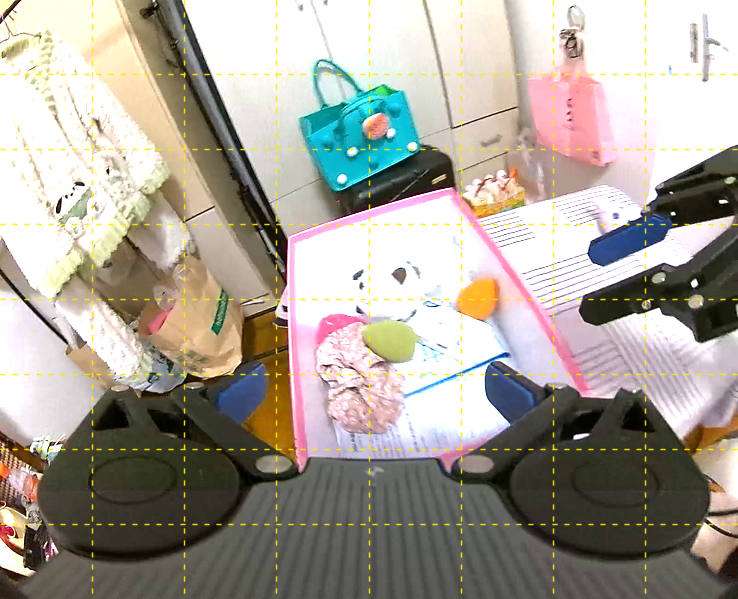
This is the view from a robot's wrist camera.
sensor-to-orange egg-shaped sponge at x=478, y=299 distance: 343 mm
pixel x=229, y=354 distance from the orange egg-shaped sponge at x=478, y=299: 937 mm
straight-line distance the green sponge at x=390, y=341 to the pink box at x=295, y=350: 90 mm
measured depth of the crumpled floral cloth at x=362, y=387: 320 mm
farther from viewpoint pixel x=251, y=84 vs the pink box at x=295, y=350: pixel x=251, y=84
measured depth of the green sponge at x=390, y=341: 323 mm
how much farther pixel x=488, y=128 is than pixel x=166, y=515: 1153 mm
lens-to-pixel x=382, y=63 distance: 906 mm
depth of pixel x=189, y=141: 944 mm
